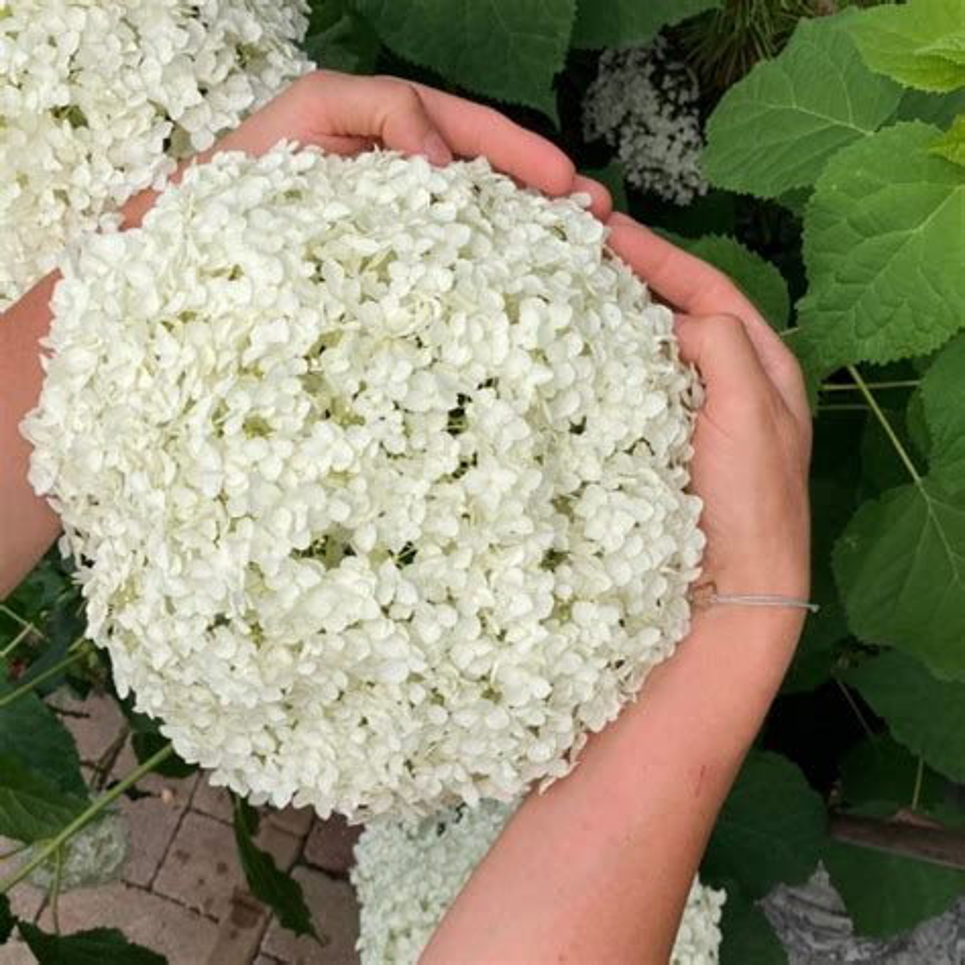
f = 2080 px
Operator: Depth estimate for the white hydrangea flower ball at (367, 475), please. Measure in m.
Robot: around 0.686 m
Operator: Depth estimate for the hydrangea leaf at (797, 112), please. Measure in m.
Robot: around 0.947 m
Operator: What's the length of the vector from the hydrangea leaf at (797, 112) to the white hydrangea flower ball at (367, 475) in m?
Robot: around 0.358 m
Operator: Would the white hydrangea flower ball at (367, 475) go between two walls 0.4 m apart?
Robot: yes
